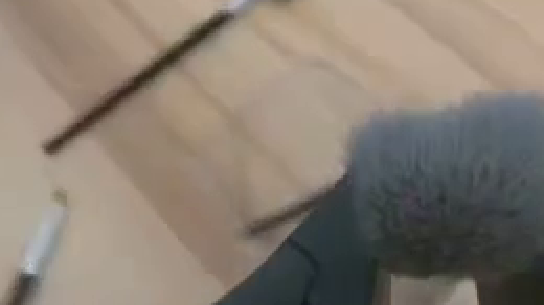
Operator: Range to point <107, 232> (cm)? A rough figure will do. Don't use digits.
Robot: Thirty centimetres.
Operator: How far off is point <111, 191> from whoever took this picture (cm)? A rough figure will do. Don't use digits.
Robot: Thirty-one centimetres.
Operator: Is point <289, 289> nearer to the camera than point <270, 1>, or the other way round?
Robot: Point <289, 289>.
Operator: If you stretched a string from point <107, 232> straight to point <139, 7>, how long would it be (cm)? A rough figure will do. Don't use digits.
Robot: Twelve centimetres.
